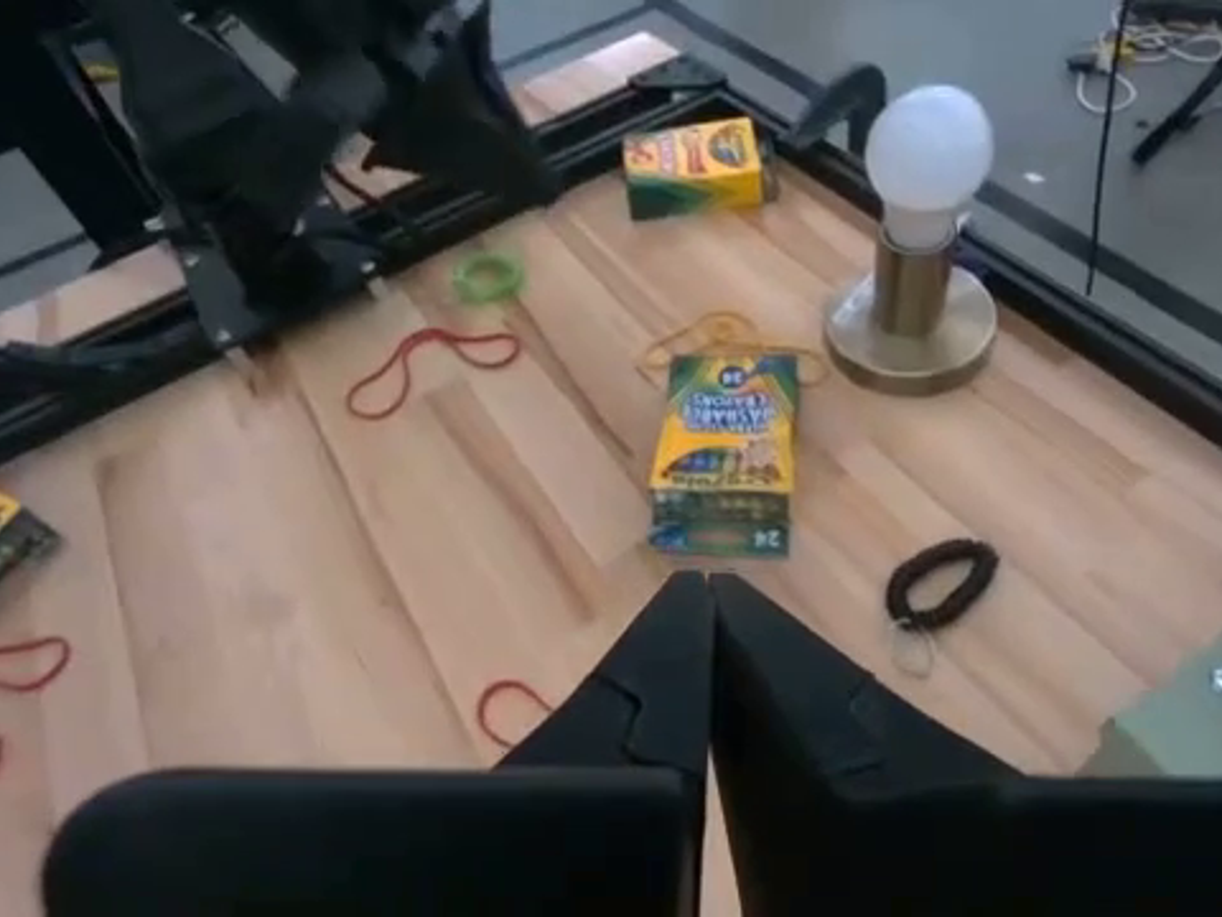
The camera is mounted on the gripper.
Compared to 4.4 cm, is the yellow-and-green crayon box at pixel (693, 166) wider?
yes
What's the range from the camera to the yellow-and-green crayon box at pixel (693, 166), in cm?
58.7 cm
